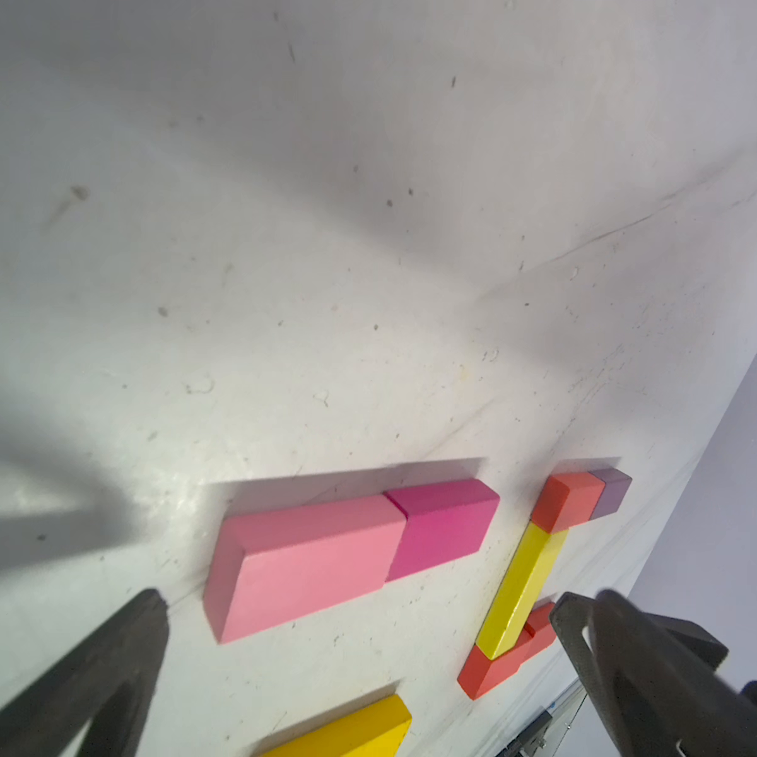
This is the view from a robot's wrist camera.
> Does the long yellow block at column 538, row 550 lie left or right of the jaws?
right
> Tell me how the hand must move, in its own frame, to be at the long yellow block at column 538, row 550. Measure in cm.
right: 9.4cm, down: 11.8cm and forward: 12.2cm
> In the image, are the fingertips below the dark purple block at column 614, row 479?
yes
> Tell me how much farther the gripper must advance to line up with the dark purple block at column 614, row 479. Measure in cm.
17.5cm
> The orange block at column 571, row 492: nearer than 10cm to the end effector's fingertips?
no
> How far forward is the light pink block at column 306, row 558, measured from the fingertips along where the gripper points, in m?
0.024m
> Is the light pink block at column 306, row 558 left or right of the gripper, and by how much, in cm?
left: 2.2cm
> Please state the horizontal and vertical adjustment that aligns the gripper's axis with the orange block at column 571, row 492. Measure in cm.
right: 11.1cm and down: 8.2cm
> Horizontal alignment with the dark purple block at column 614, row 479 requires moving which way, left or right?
right
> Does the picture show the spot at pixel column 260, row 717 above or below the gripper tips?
below
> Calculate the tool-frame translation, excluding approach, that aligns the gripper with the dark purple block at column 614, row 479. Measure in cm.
right: 16.5cm and down: 11.2cm
